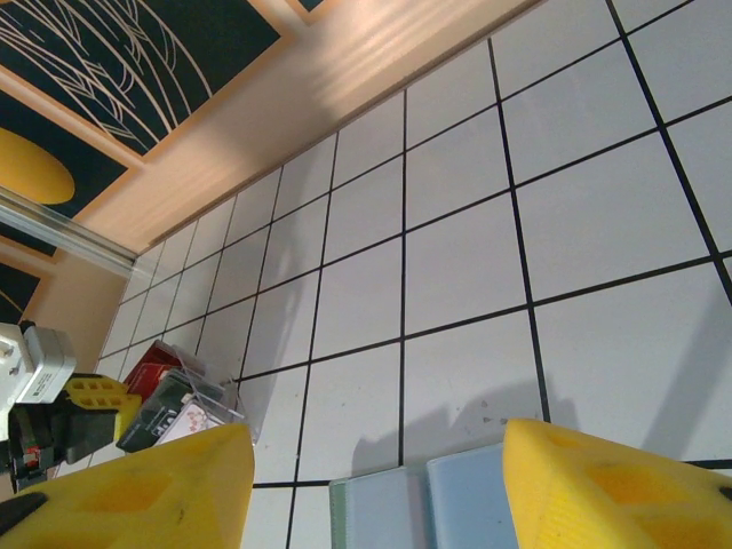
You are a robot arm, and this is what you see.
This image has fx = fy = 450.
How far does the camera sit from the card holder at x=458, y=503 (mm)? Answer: 256
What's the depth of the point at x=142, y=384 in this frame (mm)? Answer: 422
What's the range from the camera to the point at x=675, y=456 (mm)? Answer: 209
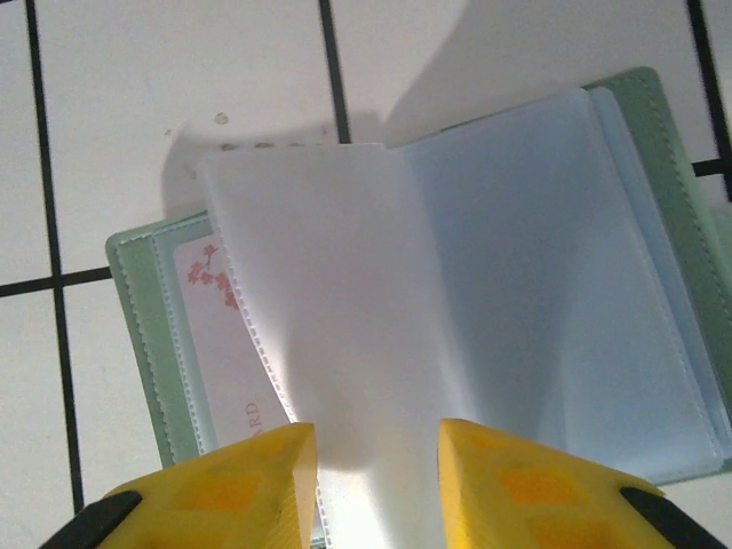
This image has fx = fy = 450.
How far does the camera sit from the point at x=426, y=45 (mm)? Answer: 131
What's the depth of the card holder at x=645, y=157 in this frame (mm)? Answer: 119
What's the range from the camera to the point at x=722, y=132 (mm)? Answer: 118
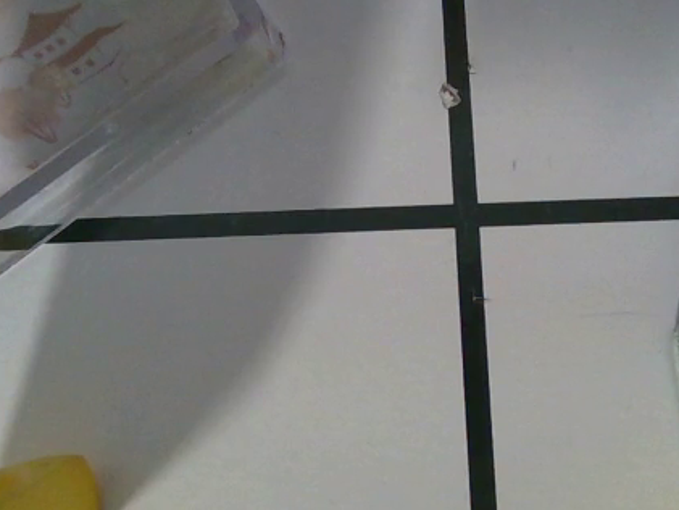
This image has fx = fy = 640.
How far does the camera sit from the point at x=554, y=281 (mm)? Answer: 99
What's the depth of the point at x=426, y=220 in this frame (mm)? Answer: 103
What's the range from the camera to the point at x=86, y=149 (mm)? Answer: 103
